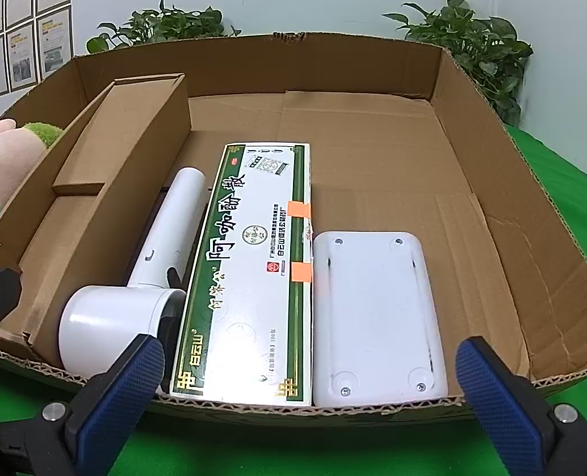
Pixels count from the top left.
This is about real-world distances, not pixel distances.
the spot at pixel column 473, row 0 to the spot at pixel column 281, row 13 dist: 66.8 centimeters
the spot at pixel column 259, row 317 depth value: 15.4 centimeters
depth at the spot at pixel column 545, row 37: 60.1 centimeters
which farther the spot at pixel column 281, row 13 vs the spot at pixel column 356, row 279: the spot at pixel column 281, row 13
